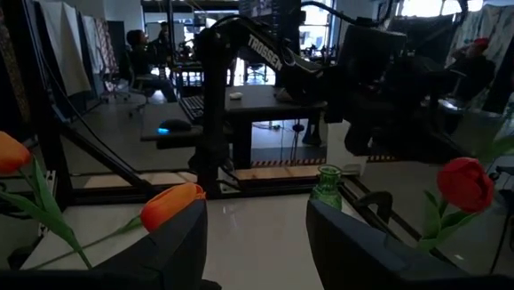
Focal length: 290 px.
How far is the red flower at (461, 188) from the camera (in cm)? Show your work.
Real size ≈ 3.3 cm
Edges: (445, 199), (485, 173)
Size in pixels = sqrt((485 - 445)^2 + (199 - 173)^2) = 48 px
Distance = focal length * real size / size in pixels = 290 * 3.3 / 48 = 19.9 cm
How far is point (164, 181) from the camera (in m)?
0.838
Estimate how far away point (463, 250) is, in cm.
182.8
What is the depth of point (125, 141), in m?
3.419
